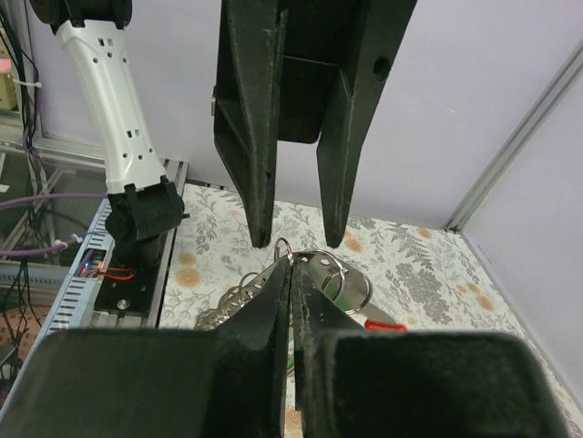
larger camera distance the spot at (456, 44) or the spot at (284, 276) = spot at (456, 44)
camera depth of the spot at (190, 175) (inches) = 32.0
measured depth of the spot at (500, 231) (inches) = 33.8
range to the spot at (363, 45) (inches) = 5.8
